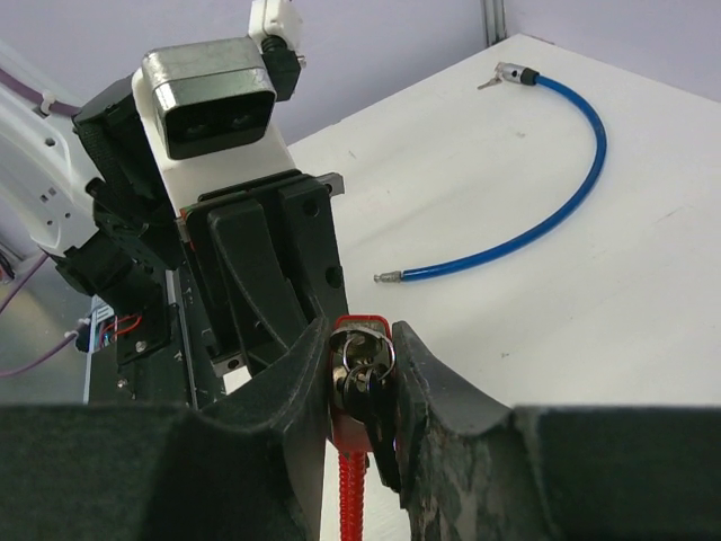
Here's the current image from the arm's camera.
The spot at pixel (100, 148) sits 23.0 centimeters from the camera.
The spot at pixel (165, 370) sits 51.9 centimeters from the camera.
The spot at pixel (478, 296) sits 46.3 centimeters from the camera.
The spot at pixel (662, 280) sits 41.5 centimeters from the camera.
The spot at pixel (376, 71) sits 85.0 centimeters from the camera.
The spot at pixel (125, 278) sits 55.5 centimeters from the camera.
